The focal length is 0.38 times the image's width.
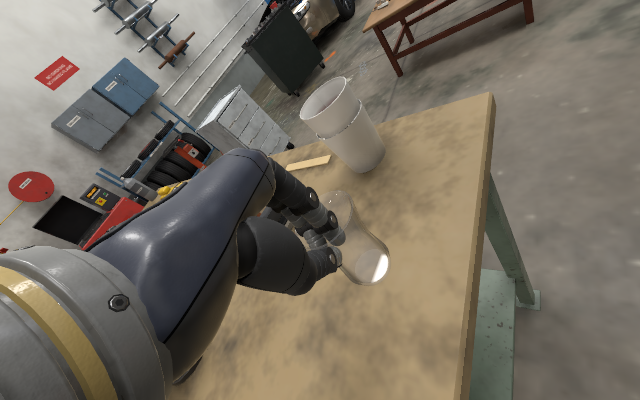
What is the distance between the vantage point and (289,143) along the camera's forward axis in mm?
2724

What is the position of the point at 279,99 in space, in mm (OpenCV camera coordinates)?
(-659, -1635, 4192)

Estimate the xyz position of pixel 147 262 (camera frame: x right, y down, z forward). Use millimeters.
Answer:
(-45, 16, 67)

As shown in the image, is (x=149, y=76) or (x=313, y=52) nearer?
(x=313, y=52)

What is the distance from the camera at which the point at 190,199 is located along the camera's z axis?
0.091 m

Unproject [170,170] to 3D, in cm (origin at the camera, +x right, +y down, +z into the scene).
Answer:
(-238.0, -47.0, 410.2)

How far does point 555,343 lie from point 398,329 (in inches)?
34.43

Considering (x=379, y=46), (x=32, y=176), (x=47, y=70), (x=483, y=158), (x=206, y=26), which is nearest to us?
(x=483, y=158)

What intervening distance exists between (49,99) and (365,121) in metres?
5.149

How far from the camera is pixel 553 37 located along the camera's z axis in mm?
1455

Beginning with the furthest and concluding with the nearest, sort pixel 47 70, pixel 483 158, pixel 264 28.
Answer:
pixel 47 70
pixel 264 28
pixel 483 158

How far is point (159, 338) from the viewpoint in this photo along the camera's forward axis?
0.062 metres

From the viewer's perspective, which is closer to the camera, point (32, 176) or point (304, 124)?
point (304, 124)

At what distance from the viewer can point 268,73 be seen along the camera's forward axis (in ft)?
11.801

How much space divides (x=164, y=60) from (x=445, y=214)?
5828mm

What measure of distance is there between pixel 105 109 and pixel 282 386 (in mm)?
4948

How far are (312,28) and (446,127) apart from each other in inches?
166.36

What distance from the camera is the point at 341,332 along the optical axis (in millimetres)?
318

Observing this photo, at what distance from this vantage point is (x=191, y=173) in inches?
172.51

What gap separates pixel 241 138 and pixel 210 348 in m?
2.068

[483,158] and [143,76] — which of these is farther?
[143,76]

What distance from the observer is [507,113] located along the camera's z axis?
1.362 meters

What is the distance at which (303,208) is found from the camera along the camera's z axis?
16.8cm
